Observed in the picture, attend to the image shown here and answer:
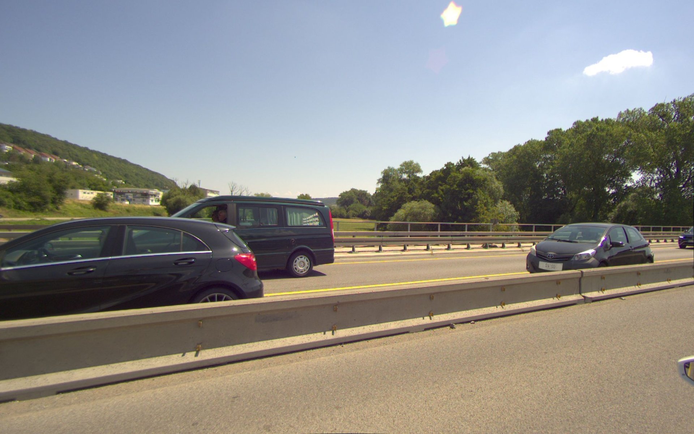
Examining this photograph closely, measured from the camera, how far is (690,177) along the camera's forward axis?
58.3 meters

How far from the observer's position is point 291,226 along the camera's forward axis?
8804 millimetres

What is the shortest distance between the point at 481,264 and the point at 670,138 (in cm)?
6733

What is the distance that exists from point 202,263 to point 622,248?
33.2 ft

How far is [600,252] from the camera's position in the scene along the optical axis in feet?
28.9

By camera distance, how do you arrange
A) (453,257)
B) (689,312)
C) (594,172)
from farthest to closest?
(594,172)
(453,257)
(689,312)

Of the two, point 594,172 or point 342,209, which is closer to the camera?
point 342,209

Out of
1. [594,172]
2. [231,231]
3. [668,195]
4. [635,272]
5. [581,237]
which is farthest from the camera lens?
[594,172]

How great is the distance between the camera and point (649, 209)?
6204cm

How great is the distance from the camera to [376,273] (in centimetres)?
938

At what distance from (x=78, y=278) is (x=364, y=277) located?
5990 mm

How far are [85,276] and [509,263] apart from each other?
38.1ft

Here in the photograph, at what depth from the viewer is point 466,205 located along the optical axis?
227 ft

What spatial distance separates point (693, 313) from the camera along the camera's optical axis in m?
6.00

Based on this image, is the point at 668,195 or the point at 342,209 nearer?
the point at 342,209

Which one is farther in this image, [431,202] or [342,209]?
[431,202]

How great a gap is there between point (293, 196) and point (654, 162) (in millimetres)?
74652

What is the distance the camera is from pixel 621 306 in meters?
6.31

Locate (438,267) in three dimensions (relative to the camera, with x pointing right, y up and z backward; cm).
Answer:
(266, -137, -1069)

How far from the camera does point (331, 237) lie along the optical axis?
30.4 ft

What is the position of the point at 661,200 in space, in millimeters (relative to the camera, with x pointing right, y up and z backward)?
(56026, 3354, -63968)

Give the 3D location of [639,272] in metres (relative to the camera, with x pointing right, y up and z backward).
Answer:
(6.61, -1.17, -8.12)

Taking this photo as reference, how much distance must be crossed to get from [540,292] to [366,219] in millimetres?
10673
